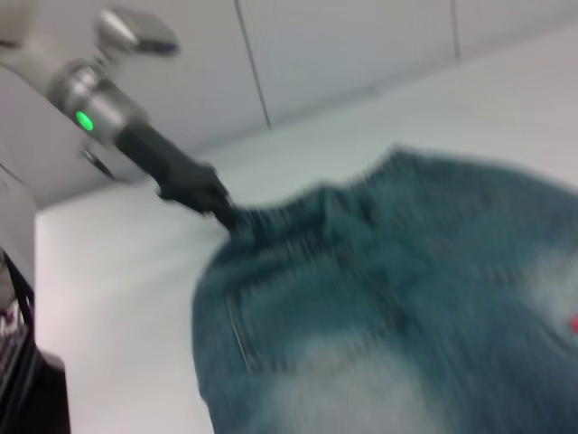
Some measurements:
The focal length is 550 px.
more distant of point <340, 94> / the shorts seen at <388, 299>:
point <340, 94>
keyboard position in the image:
no keyboard in view
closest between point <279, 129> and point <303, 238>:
point <303, 238>
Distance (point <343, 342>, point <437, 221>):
0.166 m
